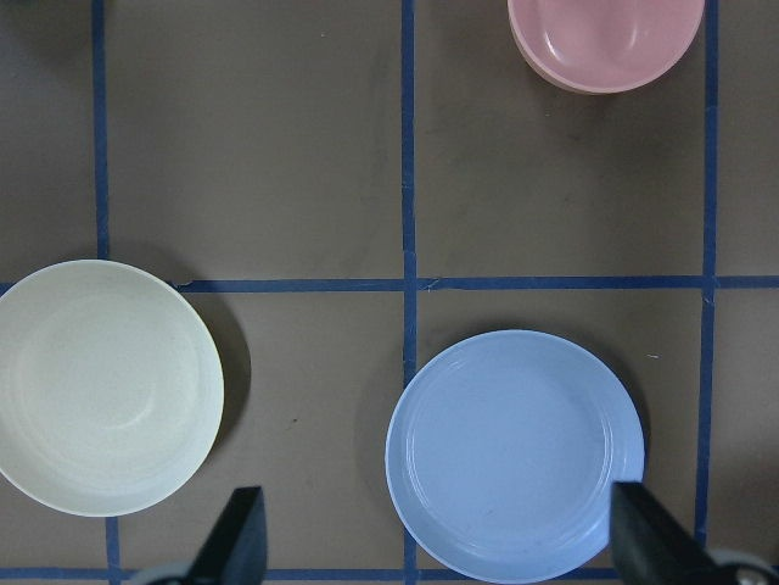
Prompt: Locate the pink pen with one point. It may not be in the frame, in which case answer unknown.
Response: unknown

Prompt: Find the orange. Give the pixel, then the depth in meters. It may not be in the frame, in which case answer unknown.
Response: unknown

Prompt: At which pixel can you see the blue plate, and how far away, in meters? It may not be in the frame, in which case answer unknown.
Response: (516, 453), 0.461 metres

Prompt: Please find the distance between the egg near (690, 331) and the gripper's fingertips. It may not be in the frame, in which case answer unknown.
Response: unknown

